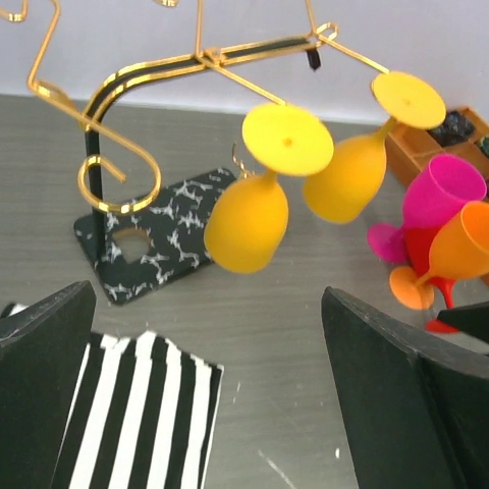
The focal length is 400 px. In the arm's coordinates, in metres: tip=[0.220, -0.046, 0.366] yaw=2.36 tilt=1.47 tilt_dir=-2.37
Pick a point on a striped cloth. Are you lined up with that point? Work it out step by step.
Striped cloth: at (144, 410)
Going straight down, the gripper lands at: (155, 434)
Gap right in the image ≈ -0.014 m
Gap up in the image ≈ 0.024 m
Image right, in the arm's axes = (cos(yaw), sin(yaw)) = (cos(2.36), sin(2.36)) = (-0.710, 0.704)
Image up, in the arm's axes = (-sin(yaw), cos(yaw)) = (-0.704, -0.710)
Move = gap right · image right + gap up · image up = -0.014 · (-0.710, 0.704) + 0.024 · (-0.704, -0.710) = (-0.007, -0.027) m
Target = tip + move = (0.220, -0.046) + (-0.007, -0.027) = (0.213, -0.073) m
Length of the move = √((-0.007)² + (-0.027)²) = 0.028 m
Lined up (within 0.02 m)? 0.028 ≥ 0.02, so no
